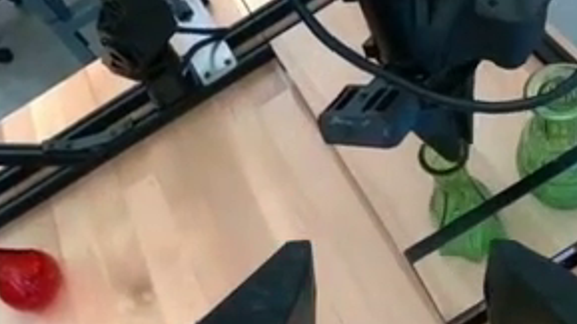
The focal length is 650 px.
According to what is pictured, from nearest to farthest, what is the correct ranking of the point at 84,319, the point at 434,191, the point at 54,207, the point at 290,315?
the point at 290,315 < the point at 434,191 < the point at 84,319 < the point at 54,207

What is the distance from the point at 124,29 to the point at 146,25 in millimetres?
26

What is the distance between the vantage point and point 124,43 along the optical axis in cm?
70.0

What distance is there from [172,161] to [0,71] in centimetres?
205.6

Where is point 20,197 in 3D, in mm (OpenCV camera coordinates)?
(-339, 44, 844)

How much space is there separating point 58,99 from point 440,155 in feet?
2.129

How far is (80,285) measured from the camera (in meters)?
0.749

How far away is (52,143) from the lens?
0.816m

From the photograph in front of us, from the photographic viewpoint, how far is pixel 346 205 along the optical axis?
670mm

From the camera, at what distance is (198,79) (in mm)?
823

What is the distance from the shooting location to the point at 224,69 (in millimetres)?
820

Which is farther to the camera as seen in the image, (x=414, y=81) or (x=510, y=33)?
(x=414, y=81)

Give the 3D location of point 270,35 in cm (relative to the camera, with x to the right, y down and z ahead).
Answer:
(-2.1, -16.2, 83.0)

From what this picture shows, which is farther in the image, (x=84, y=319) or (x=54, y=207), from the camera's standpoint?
(x=54, y=207)

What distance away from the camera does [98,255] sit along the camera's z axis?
76.2cm

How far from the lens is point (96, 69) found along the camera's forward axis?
0.943 m

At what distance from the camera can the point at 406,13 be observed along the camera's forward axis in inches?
14.72

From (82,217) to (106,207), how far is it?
0.109 ft

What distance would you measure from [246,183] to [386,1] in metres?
0.396

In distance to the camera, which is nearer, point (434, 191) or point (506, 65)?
point (506, 65)

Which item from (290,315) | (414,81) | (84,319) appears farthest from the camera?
(84,319)

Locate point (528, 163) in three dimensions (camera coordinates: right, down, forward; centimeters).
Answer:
(18.5, 0.1, 48.7)

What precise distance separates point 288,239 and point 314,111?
0.141m
